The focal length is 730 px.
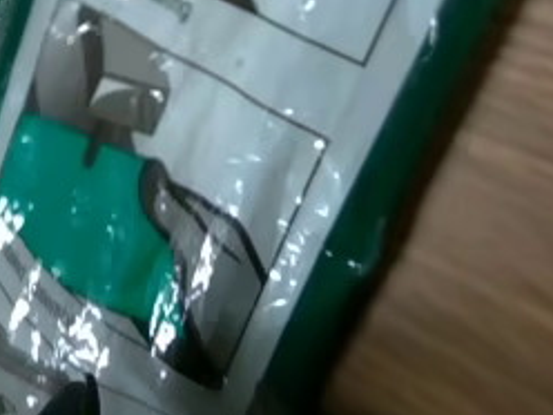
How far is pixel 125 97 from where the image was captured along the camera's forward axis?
10.0 centimetres

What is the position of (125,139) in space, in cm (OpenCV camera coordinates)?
(-2.1, -1.0, 10.0)

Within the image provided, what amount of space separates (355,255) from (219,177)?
0.76 inches

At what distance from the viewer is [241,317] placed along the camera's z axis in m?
0.093

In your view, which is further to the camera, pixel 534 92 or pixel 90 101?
pixel 90 101

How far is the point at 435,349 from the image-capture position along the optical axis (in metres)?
0.089

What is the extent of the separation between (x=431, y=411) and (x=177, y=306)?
0.034 meters

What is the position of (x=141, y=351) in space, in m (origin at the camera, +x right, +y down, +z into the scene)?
(-0.019, 0.020, 0.101)

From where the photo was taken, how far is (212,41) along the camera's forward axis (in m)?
0.092

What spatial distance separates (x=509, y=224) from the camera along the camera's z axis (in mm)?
84

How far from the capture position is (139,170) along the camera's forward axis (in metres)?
0.099

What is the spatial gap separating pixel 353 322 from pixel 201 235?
22 millimetres

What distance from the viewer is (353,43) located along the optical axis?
0.085 m

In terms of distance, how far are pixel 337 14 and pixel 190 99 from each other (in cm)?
2.2

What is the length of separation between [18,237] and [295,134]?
0.050 m

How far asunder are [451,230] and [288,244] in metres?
0.019

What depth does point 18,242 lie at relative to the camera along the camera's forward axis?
0.364 ft

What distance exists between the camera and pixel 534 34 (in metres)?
0.082

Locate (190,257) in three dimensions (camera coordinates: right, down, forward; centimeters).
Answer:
(-1.2, 0.7, 9.6)
